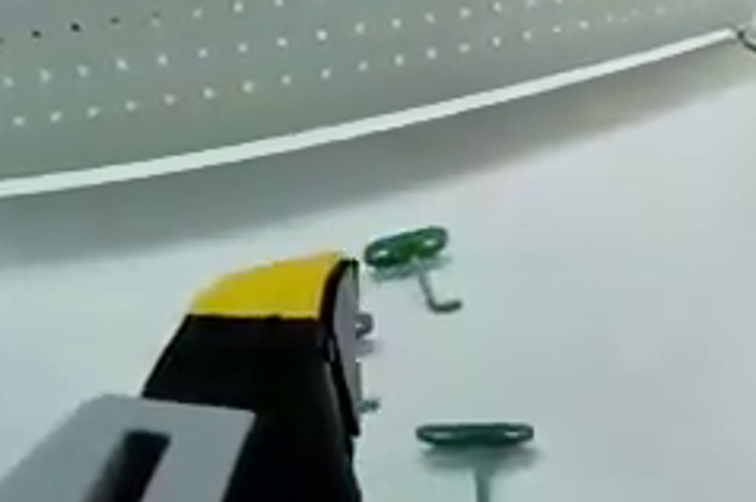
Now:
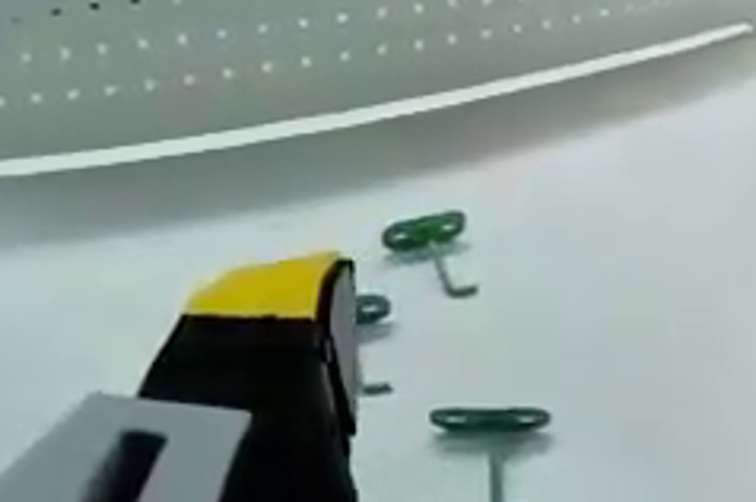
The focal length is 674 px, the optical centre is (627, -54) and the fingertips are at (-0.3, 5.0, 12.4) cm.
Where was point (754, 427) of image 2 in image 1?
[741, 438]
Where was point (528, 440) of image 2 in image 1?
[514, 454]
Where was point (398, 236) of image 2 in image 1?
[380, 253]
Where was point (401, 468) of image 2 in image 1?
[393, 479]
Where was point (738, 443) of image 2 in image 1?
[725, 454]
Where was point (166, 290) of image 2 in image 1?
[156, 308]
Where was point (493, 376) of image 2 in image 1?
[477, 391]
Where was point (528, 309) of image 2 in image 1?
[513, 324]
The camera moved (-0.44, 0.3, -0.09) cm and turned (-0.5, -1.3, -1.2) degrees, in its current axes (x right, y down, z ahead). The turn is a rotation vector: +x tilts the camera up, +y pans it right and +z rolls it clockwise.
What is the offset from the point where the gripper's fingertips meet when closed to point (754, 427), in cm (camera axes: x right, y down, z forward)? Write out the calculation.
Same point in image 1: (741, 438)
Lens distortion: too large to triangulate
Depth: about 21.7 cm
Right of the camera: about 5.1 cm
Down from the camera: about 19.4 cm
Offset = (right, down, depth) - fingertips = (5.1, 19.4, 21.7) - (-0.3, 5.0, 12.4) = (5.4, 14.4, 9.3) cm
Between the fingers? no
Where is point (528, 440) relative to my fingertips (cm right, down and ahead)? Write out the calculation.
Same point in image 1: (514, 454)
Lens distortion: too large to triangulate
Depth: about 20.4 cm
Right of the camera: about -3.8 cm
Down from the camera: about 18.8 cm
Offset = (right, down, depth) - fingertips = (-3.8, 18.8, 20.4) - (-0.3, 5.0, 12.4) = (-3.5, 13.8, 8.0) cm
Between the fingers? no
